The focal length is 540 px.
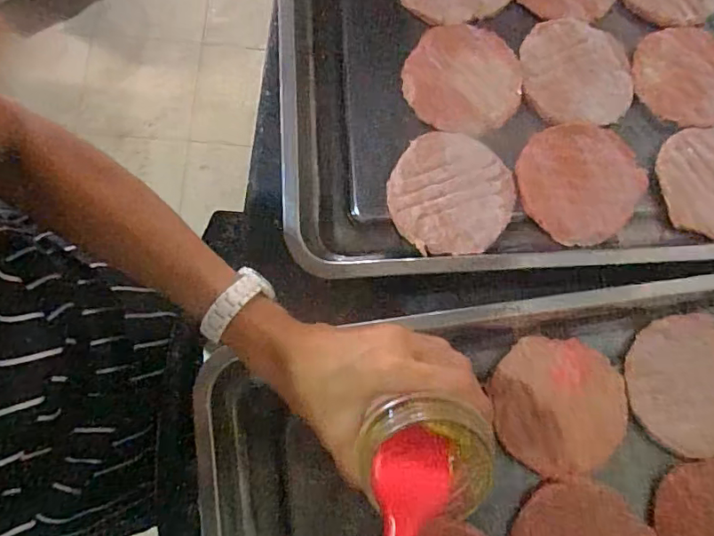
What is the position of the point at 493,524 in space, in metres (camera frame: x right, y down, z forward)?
(0.107, 0.200, 0.419)

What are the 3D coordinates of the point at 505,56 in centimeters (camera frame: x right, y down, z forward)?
(14.3, -20.3, 51.4)

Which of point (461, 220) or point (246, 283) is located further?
point (461, 220)

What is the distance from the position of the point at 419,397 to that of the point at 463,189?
227 mm

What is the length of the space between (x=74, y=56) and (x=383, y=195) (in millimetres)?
1294

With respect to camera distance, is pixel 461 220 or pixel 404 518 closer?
pixel 404 518

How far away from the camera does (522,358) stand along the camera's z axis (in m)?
0.441

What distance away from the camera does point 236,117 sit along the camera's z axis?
1453mm

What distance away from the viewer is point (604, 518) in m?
0.414

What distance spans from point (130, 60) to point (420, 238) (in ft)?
4.208

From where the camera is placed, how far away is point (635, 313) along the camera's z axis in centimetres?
45.6

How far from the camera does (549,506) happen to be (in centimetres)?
41.4

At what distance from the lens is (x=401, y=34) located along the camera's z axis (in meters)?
0.512

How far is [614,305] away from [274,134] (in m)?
0.337

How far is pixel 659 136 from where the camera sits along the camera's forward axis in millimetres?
508

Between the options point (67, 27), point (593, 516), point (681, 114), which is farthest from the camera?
point (67, 27)

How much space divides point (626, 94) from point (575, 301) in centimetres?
23.0

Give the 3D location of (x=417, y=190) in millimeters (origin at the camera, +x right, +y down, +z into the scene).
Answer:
(54, -69, 475)

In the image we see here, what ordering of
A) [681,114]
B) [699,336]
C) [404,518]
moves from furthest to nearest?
[681,114], [699,336], [404,518]

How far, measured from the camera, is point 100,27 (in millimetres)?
1448

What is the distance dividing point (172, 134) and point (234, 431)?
3.978 ft

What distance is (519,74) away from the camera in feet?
1.674
